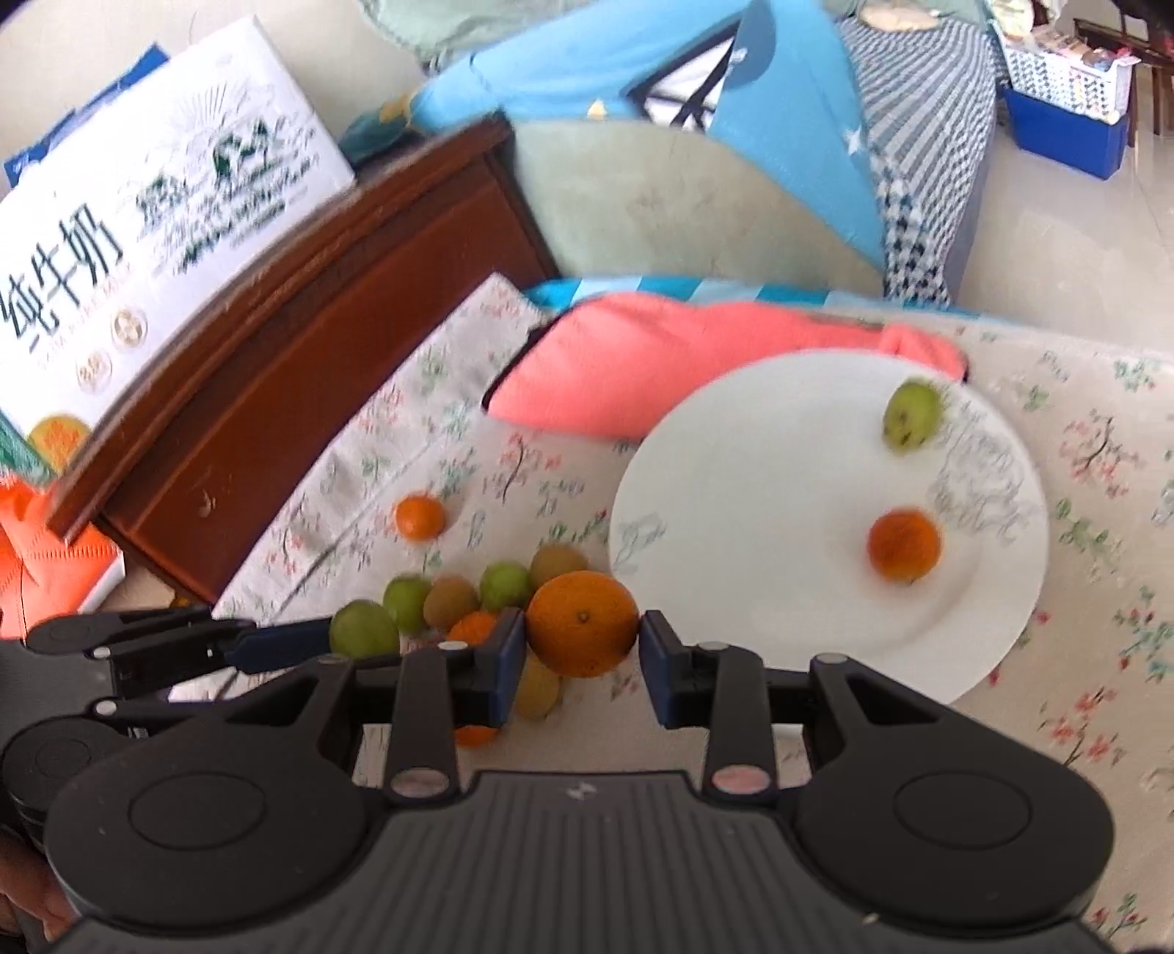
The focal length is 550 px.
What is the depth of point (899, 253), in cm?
38.2
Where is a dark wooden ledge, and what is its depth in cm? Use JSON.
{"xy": [293, 344], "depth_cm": 35.8}
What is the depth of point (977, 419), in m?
0.215
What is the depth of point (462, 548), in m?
0.317
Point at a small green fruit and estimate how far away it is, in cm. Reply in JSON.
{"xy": [910, 414], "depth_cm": 21.9}
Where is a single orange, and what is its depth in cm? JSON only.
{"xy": [420, 517], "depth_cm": 32.3}
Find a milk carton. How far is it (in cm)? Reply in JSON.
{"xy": [147, 243], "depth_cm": 28.2}
